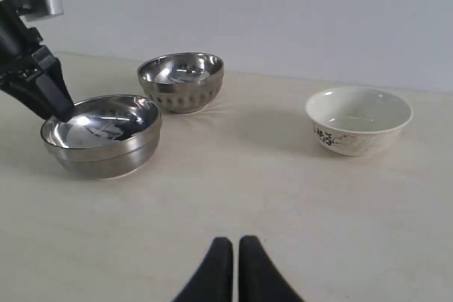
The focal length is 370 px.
<question>Suppose a toy car drives from the white bowl at x=357, y=121 straight to the photo's left side. Does it have to cross the middle of the photo?</question>
<answer>yes</answer>
<question>In a per-half count of items, which half's total, left or right, does the white bowl at x=357, y=121 not add to?</question>
<answer>left</answer>
